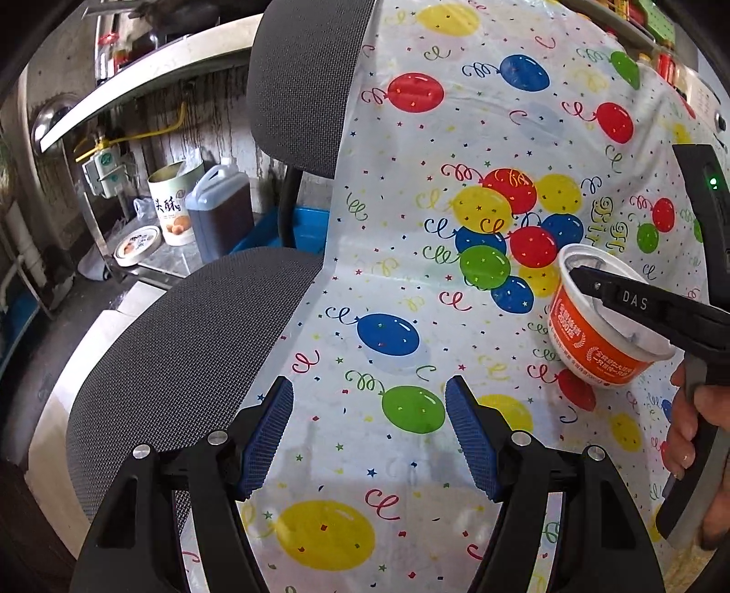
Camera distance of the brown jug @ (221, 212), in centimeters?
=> 63.5 centimeters
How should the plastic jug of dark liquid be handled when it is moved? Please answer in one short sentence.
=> It should be held by its handle and kept upright with its cap closed to avoid spills.
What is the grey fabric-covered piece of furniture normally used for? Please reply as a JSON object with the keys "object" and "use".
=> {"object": "chair", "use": "sitting"}
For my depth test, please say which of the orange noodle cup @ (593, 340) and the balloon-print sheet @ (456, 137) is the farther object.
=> the balloon-print sheet
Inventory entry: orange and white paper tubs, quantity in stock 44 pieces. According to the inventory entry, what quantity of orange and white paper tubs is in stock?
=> 44 pieces
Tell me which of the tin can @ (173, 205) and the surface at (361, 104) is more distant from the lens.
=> the tin can @ (173, 205)
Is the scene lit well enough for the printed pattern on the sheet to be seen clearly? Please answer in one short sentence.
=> Yes, the sheet is brightly lit and its pattern is clearly visible.
